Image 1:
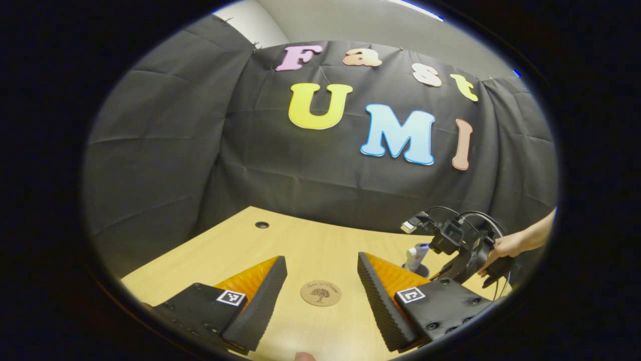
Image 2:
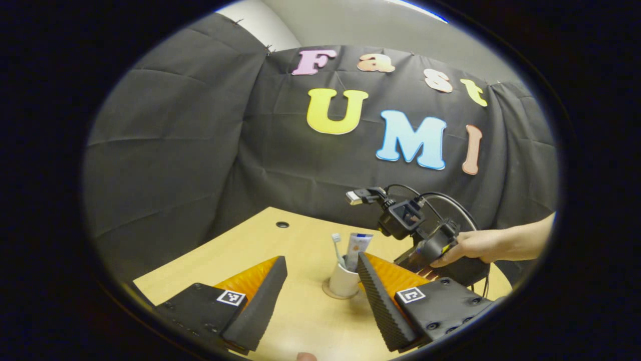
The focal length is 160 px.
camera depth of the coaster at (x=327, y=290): 351 mm
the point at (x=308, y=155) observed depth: 936 mm
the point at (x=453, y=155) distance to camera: 793 mm
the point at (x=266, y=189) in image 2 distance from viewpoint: 971 mm
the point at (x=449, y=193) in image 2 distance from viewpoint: 819 mm
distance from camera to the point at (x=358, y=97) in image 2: 876 mm
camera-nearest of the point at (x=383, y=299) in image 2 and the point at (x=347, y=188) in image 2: the point at (x=383, y=299) in image 2
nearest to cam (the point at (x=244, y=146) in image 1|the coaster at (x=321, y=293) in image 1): the coaster at (x=321, y=293) in image 1
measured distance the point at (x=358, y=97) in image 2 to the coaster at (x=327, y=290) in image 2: 1120 mm
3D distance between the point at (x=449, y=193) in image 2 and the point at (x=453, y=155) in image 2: 293 mm
